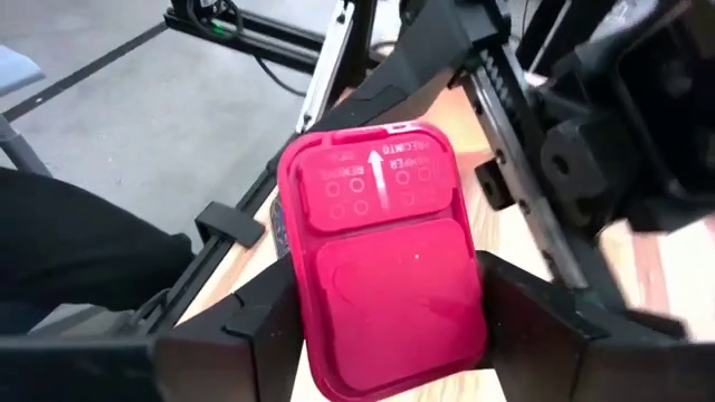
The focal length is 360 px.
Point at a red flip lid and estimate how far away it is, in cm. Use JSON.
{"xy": [380, 278], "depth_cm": 8.5}
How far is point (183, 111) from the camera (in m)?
1.493
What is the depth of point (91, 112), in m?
1.436
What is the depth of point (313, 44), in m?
0.498
